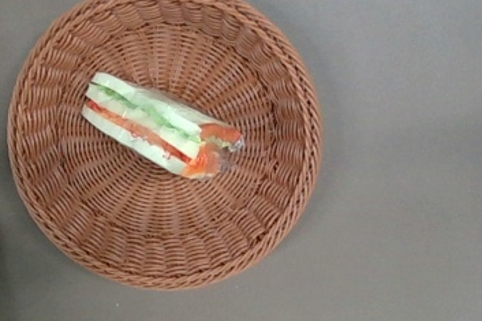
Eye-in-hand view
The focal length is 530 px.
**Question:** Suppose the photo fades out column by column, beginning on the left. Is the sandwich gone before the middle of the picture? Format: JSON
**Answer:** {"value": "yes"}

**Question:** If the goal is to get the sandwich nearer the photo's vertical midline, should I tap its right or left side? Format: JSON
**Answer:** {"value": "left"}

